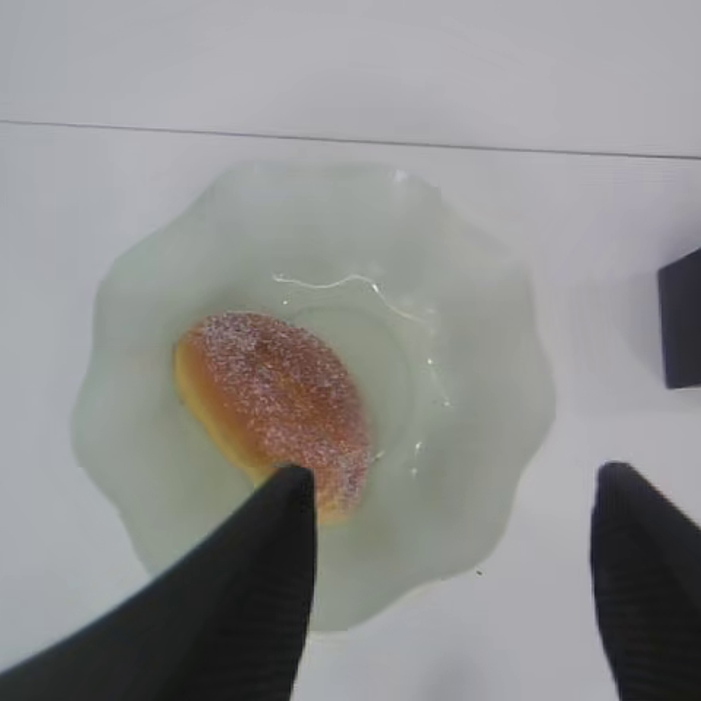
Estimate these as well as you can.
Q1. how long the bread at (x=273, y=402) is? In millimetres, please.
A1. Approx. 106 millimetres

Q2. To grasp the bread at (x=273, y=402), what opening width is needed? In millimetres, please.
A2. Approx. 67 millimetres

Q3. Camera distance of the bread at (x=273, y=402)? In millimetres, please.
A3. Approx. 313 millimetres

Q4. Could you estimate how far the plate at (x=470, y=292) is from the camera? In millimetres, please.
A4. Approx. 371 millimetres

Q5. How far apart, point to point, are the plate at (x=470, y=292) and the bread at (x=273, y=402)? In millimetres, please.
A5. Approx. 117 millimetres

